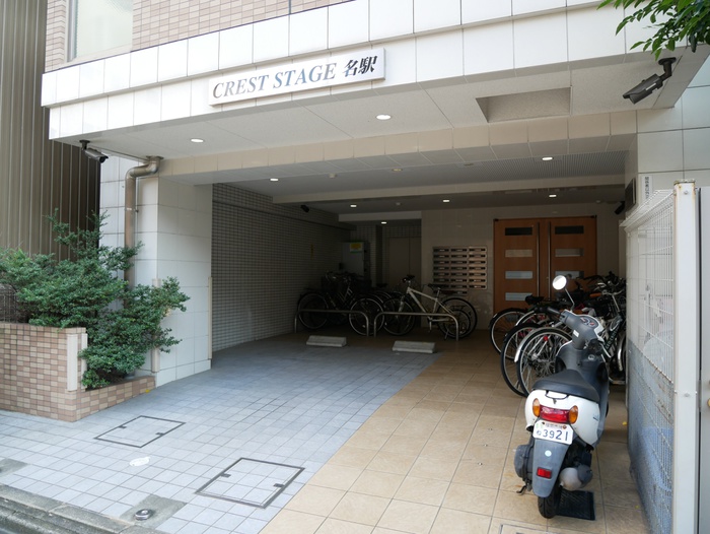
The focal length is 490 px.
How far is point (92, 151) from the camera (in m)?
4.50
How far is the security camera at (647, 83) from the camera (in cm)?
286.5
